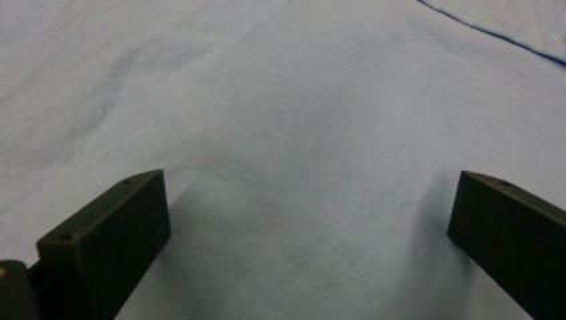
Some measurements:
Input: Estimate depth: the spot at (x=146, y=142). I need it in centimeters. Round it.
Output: About 12 centimeters.
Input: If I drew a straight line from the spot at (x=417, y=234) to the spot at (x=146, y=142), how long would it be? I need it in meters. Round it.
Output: About 0.11 meters.
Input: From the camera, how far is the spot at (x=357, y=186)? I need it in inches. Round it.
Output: About 5 inches.
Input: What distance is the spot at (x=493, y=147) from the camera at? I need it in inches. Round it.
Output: About 5 inches.
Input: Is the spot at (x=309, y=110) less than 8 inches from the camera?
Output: Yes.
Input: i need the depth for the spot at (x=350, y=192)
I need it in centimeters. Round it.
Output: About 12 centimeters.
